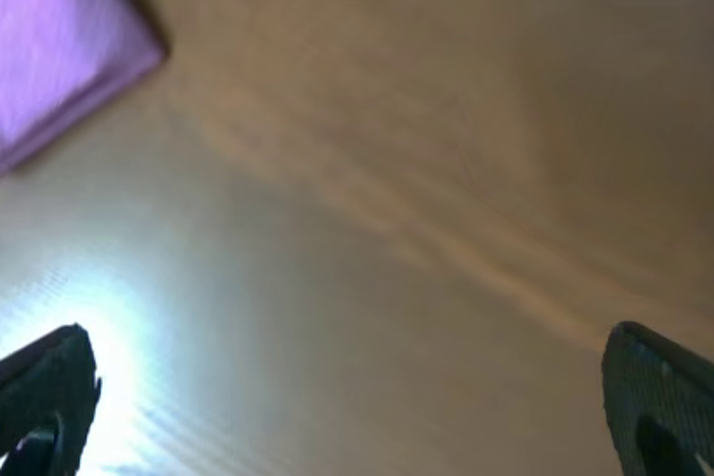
approach-axis distance from the jaw tips to the purple cloth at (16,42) (centimeters):
23.8
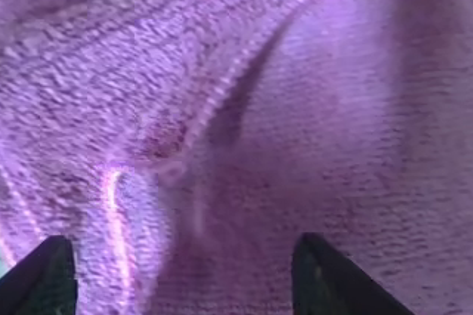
approach-axis distance from the jaw tips to the purple cloth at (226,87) (centimeters):
4.2
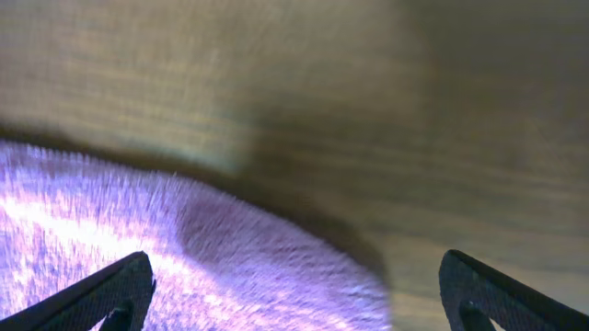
approach-axis distance from the jaw tips to the purple cloth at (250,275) (centimeters):
2.8
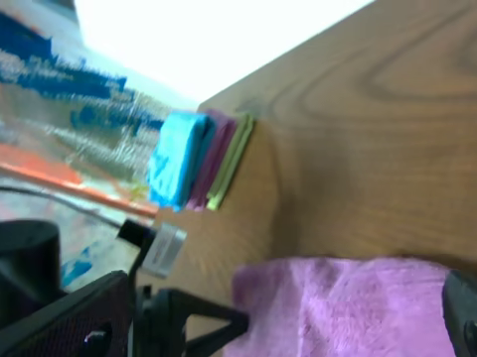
approach-axis distance from the jaw tips to the white tag (centimeters):
14.3
